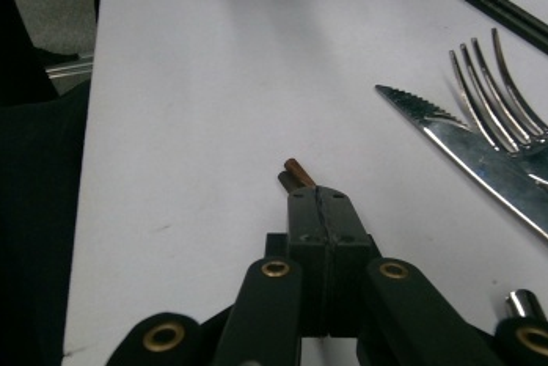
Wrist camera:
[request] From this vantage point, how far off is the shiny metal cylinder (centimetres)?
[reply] Maybe 9.6 cm.
